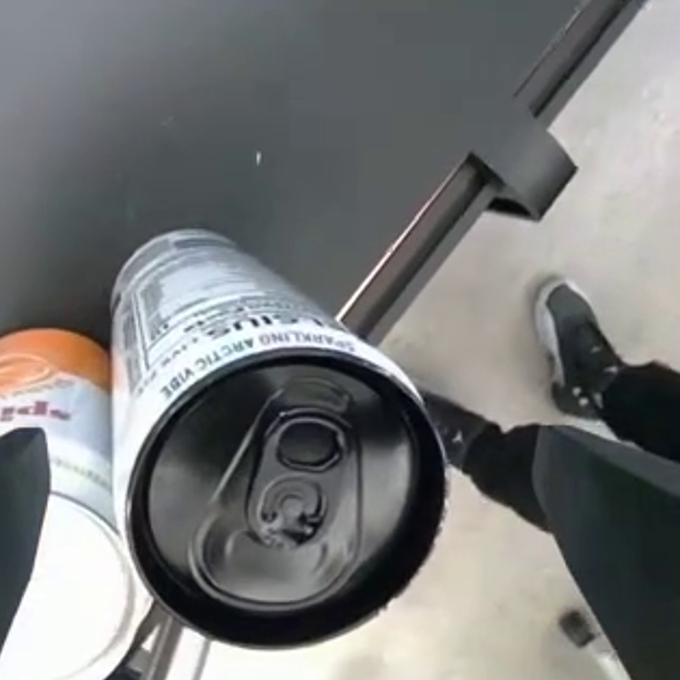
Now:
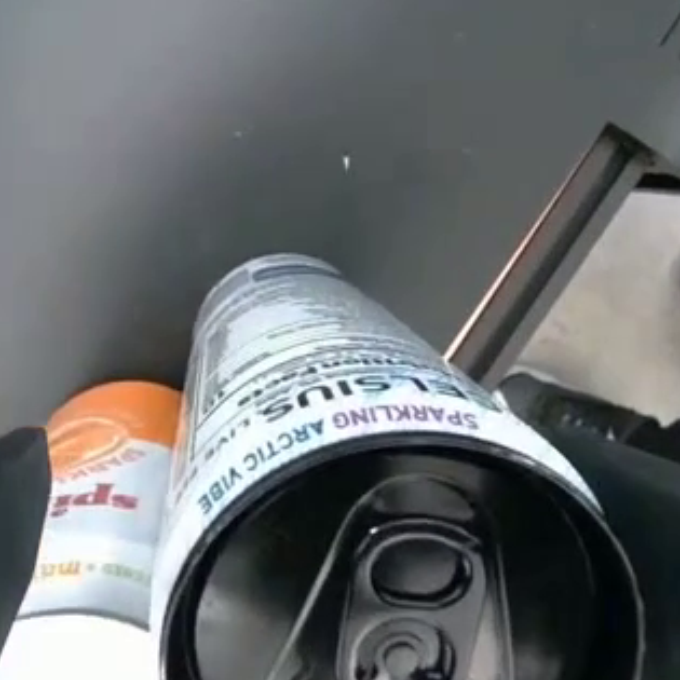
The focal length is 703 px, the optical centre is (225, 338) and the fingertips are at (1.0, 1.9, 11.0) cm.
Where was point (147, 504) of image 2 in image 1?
[80, 417]
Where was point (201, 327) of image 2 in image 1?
[127, 284]
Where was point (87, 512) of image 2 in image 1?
[30, 420]
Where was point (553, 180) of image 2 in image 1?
[424, 193]
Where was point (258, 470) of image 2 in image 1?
[207, 369]
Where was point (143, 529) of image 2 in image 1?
[77, 435]
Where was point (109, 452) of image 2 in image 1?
[41, 379]
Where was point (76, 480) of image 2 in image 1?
[16, 397]
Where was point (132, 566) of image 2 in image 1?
[69, 460]
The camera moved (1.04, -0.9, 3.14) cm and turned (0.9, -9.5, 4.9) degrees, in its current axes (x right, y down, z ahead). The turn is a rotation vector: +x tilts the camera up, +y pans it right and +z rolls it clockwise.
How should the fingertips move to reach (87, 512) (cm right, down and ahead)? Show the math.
Same point in image 1: (30, 420)
Lens distortion: small
With the camera's turn undone = (30, 420) rotated by (-0.9, 9.5, -4.9) degrees = (159, 440)
Disparity in x = 159 - 87 = 72 px
Pixels from centre = 159 - 225 = -66 px
Depth = (focal length · move right - pixels from centre · move ahead) / disparity = (703 · 1.04 - (-66) · 3.14) / 72 = (731.12 - (-207.24)) / 72 = 938.36 / 72 = 13.0 cm
Right of the camera = (x - centre x) · depth / focal length = (87 - 225) · 13.0 / 703 = -2.6 cm
Down from the camera = (y - centre y) · depth / focal length = (512 - 338) · 13.0 / 703 = 3.2 cm
From the fingertips = (right, down, depth) - fingertips = (-2.6, 3.2, 13.0) - (1.0, 1.9, 11.0) = (-3.6, 1.3, 2.0) cm
Between the fingers? no
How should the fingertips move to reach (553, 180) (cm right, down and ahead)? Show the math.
Same point in image 1: (424, 193)
Lens distortion: small, but the point shifts too little to triangulate reliably
Estimated depth ≈ 21.4 cm
Right of the camera = (x - centre x) · depth / focal length = (553 - 225) · 21.4 / 703 = 10.0 cm
Down from the camera = (y - centre y) · depth / focal length = (180 - 338) · 21.4 / 703 = -4.8 cm
From the fingertips = (right, down, depth) - fingertips = (10.0, -4.8, 21.4) - (1.0, 1.9, 11.0) = (9.0, -6.7, 10.4) cm
Between the fingers? no
